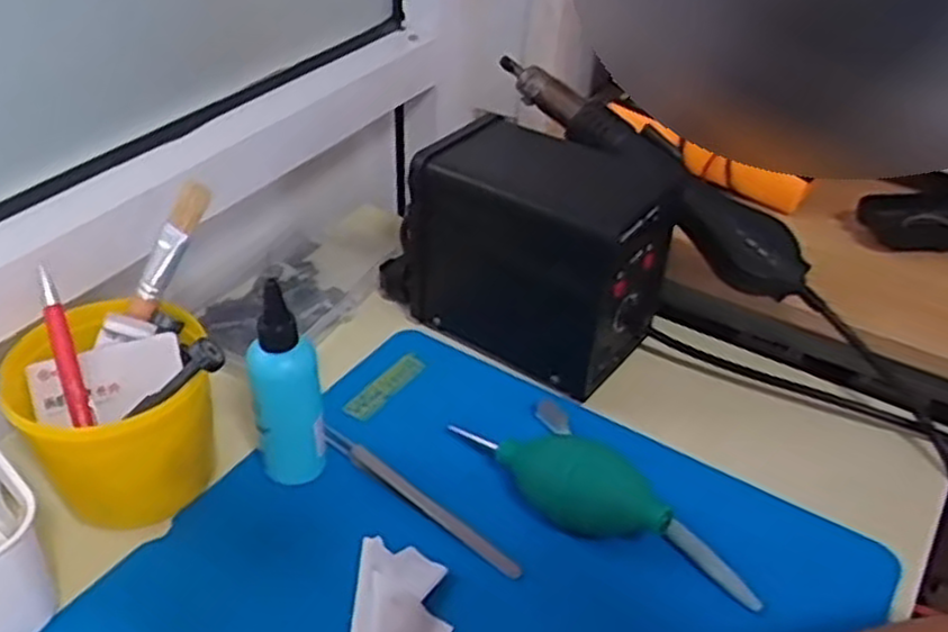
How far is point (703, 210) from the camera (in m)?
0.56
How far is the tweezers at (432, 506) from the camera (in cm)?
48.4
